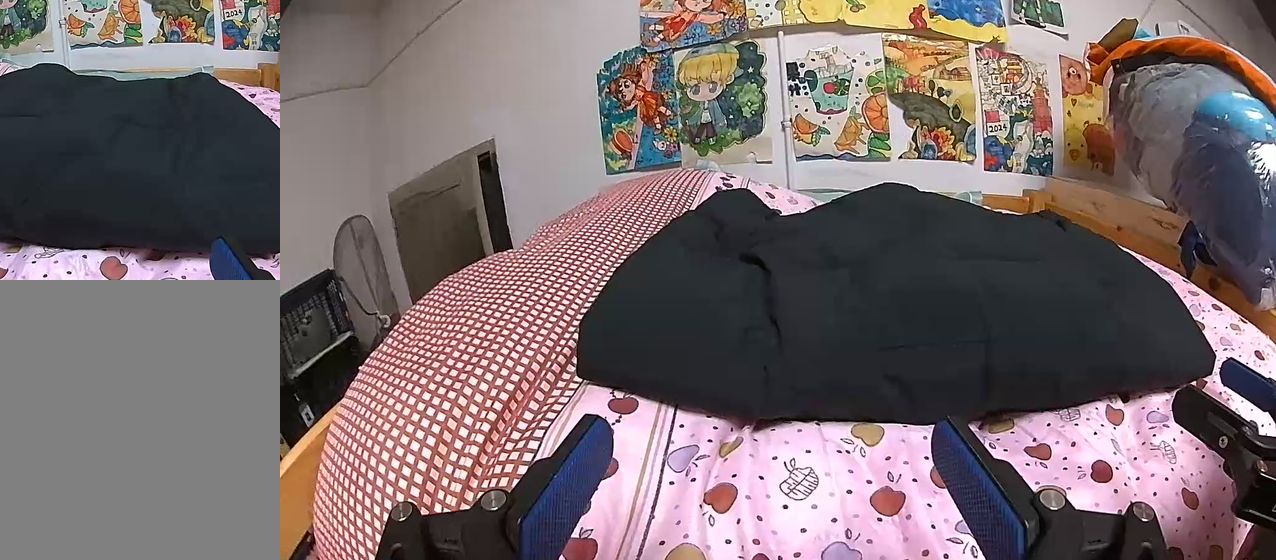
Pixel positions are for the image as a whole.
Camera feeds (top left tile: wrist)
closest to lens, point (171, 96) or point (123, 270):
point (123, 270)
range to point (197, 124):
0.239 m
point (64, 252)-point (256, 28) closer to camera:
point (64, 252)
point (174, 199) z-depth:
0.179 m
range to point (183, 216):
0.177 m
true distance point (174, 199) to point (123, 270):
0.057 m
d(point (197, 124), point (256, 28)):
0.896 m
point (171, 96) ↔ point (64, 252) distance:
0.170 m
